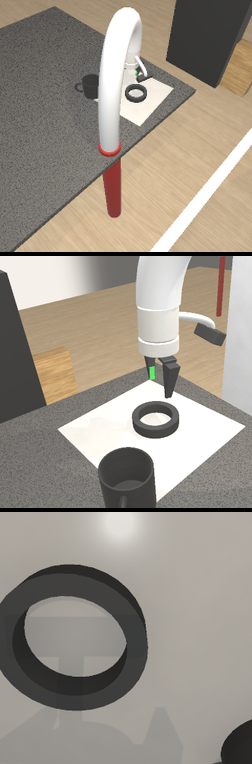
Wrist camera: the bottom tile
Can you tell how far pixel column 218, row 734 is from the camera?
Options: 10 in | 16 in | 26 in
-> 10 in
the depth at pixel column 61, row 732?
Options: 10 in | 21 in
-> 10 in
Is pixel column 228, row 638 nearer than 10 in to the camera or not?
Options: No | Yes
-> Yes
What's the camera depth reading for pixel column 143, row 557?
Options: 7 in | 14 in
-> 7 in
At what distance from the camera does pixel column 67, row 674 appear?
Options: 4 in | 1 in | 9 in | 2 in
-> 9 in
Give me the depth of pixel column 134, row 525.
Options: 5 in | 3 in | 2 in | 7 in
-> 7 in
